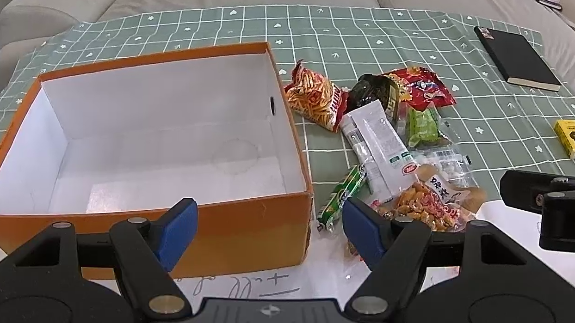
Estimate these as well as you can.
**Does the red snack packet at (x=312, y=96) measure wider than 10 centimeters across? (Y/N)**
N

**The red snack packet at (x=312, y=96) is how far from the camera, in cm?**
43.6 centimeters, roughly.

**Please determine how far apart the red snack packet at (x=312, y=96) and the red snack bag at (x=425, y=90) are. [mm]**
About 173 millimeters.

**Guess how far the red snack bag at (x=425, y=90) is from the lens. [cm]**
Estimated at 46.3 centimeters.

